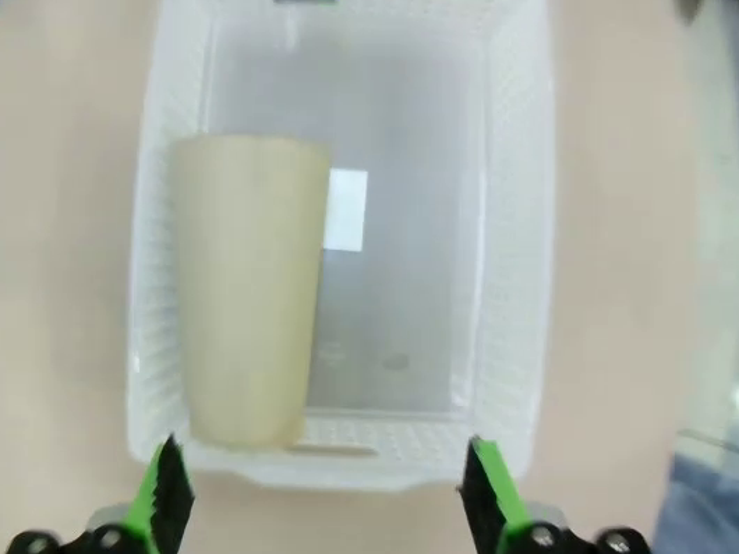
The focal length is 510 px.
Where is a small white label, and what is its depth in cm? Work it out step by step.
Position in the image: (346, 208)
Opposite edges: (343, 250), (349, 169)
Apparent size = √((349 - 343)² + (250 - 169)²) = 81 px
Real size ≈ 5.2 cm
Distance from the camera = focal length · real size / apparent size = 510 · 5.2 / 81 = 32.7 cm
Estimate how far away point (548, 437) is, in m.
0.32
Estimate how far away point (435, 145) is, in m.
0.32
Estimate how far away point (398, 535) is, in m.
0.32
